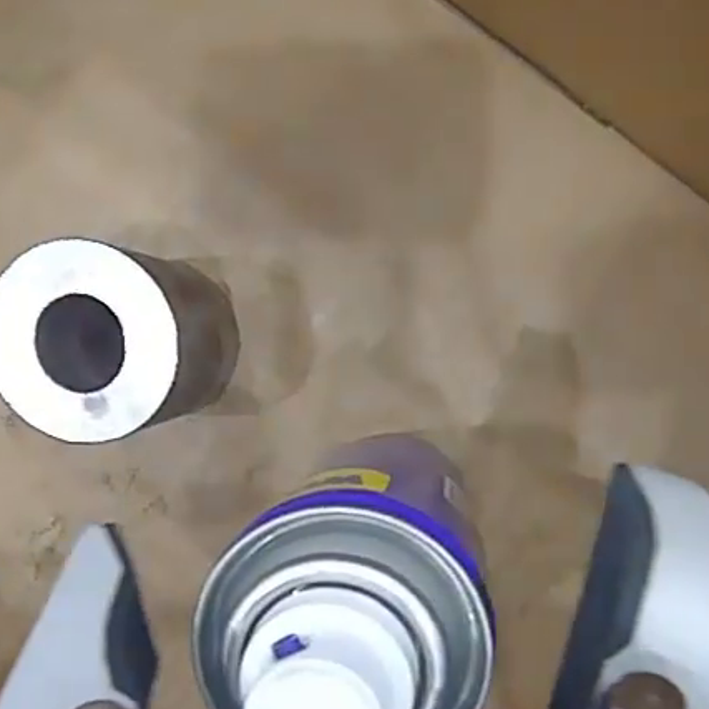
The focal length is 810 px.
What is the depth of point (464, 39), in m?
0.192
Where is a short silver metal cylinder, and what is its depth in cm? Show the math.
Position in the image: (88, 336)
Edge pixels: (111, 246), (111, 439)
Size in pixels = 439 − 246 = 193 px
True size ≈ 3.7 cm
Distance = focal length × true size ÷ size in pixels = 810 × 3.7 ÷ 193 = 15.5 cm
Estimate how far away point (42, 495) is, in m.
0.217
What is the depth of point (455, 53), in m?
0.193
